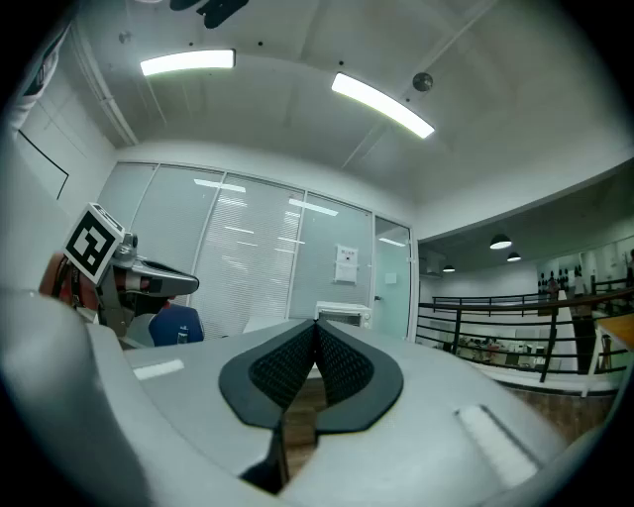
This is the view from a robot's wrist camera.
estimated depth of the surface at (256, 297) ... 1.48 m
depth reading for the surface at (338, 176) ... 2.13 m
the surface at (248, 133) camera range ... 1.79 m
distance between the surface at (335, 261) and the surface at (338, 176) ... 1.30 m
